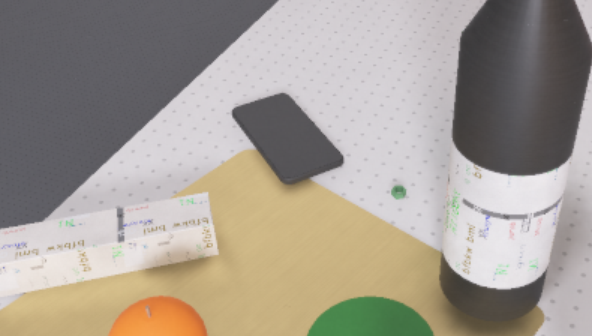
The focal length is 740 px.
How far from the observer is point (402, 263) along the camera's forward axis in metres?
0.647

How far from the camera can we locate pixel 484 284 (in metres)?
0.566

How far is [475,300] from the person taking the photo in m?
0.582

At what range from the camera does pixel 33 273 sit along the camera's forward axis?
0.640m

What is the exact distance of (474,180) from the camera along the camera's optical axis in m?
0.513

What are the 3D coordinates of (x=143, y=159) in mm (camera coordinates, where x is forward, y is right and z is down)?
(787, -159, -9)

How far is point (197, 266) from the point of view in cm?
66.1

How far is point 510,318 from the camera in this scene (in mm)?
589

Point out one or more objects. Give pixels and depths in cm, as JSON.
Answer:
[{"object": "box", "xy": [96, 245], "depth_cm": 63.6}, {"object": "phone", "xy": [287, 138], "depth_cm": 78.3}, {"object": "bottle", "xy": [514, 131], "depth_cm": 47.0}]

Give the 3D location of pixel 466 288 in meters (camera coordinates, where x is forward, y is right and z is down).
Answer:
(0.581, 0.137, 0.096)

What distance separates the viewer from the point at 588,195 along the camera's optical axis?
69.9cm
